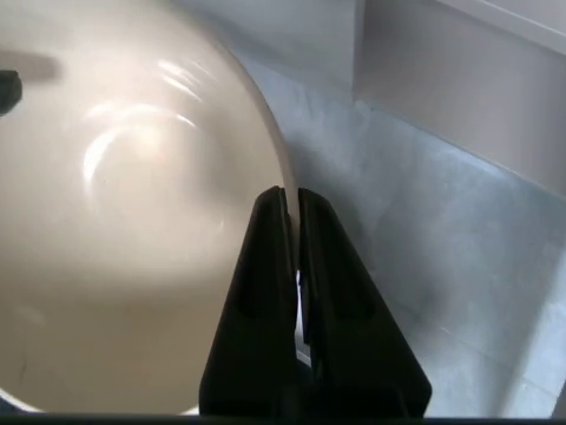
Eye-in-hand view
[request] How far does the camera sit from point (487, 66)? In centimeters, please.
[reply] 46.7 cm
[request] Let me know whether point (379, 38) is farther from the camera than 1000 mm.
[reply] nope
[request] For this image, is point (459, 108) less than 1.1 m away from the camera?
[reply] yep
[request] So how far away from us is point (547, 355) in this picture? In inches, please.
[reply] 23.7 in
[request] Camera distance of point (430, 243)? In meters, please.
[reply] 0.632 m
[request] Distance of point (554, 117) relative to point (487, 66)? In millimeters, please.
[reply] 95 mm
